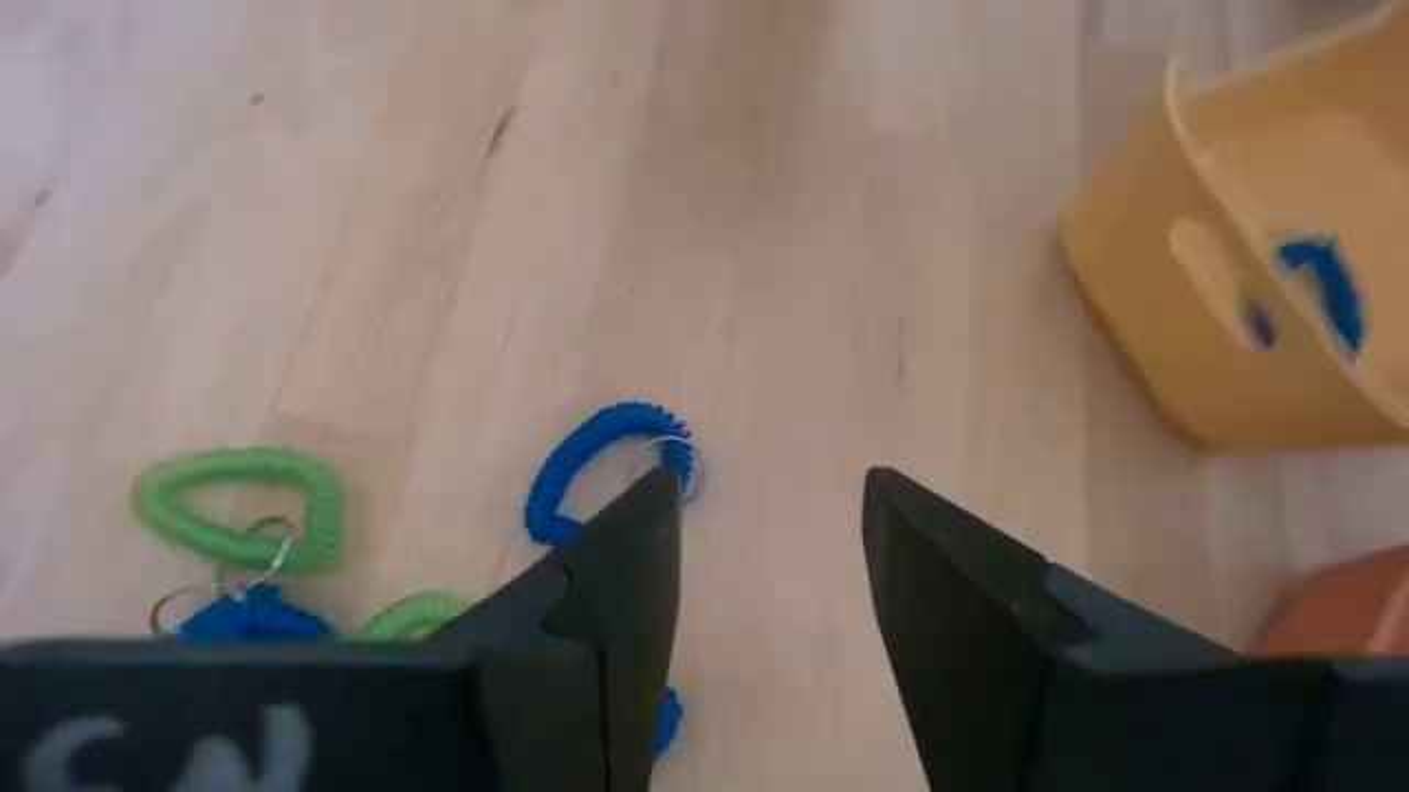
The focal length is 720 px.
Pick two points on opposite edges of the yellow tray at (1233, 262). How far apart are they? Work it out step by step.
True span ≈ 14.0 cm
Opposite edges: (1235, 73), (1235, 449)
Apparent span = 449 - 73 = 376 px
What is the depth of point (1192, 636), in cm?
6.1
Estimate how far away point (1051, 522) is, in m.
0.259
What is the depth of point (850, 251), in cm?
27.7
